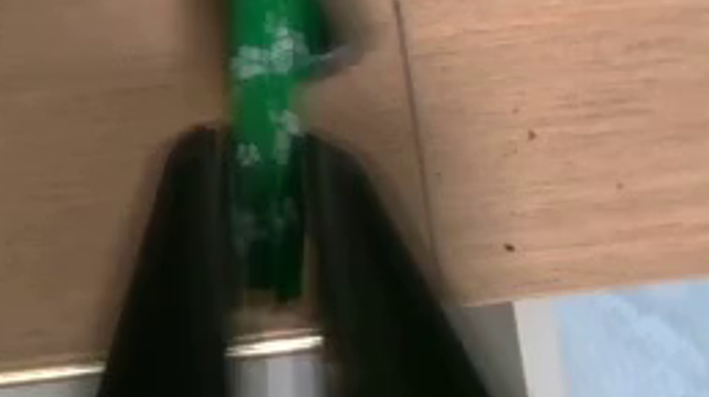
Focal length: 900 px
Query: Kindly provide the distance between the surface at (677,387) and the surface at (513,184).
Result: approximately 0.915 m
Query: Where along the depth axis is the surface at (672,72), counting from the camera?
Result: approximately 0.163 m
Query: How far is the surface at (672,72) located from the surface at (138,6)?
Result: approximately 0.091 m
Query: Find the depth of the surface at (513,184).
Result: approximately 0.155 m
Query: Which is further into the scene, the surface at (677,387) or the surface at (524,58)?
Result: the surface at (677,387)
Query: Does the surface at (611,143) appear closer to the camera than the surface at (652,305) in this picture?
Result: yes
